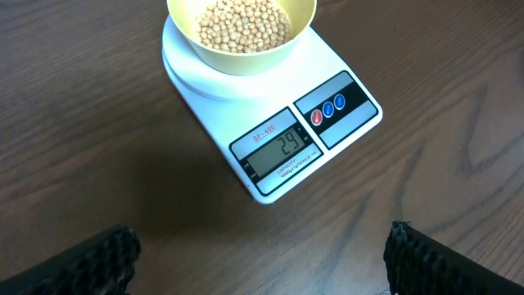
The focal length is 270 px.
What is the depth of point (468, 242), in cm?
23.5
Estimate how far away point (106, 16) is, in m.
0.30
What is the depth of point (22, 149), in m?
0.24
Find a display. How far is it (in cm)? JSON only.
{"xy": [286, 144], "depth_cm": 23.9}
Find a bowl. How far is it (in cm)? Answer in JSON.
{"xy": [233, 64], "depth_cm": 20.9}
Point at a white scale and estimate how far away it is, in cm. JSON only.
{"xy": [282, 117], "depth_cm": 24.4}
